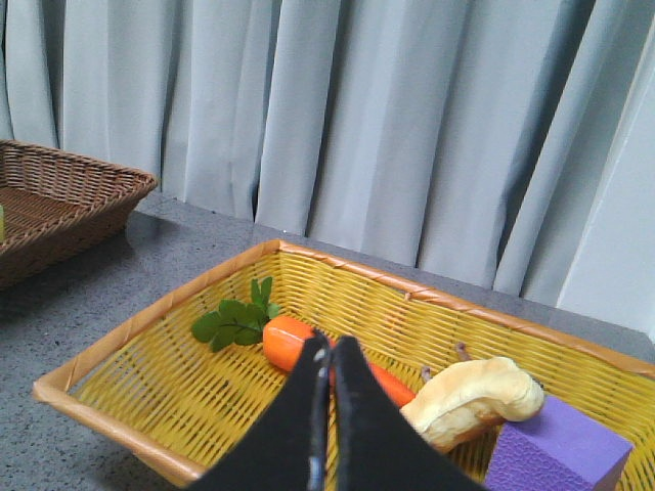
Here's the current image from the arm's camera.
(1) I want to know how far the spot at 80,98 is from the camera. Round it. Tell me briefly.
Solution: Around 0.74m.
(2) How much is the distance from the spot at 579,317 to the spot at 418,307? Round it. Tell me briefly.
Solution: Approximately 0.29m.
(3) Where along the depth axis is the spot at 508,348, counting from the camera? Round it. Tell me briefly.
Solution: 0.43m from the camera.
(4) Please report the distance between the lens and the spot at 547,53. Round it. Tell me briefly.
Solution: Approximately 0.56m.
(5) Which is nearer to the camera, would you say: the spot at 610,444 or the spot at 579,317? Tell me briefly.
Solution: The closer one is the spot at 610,444.
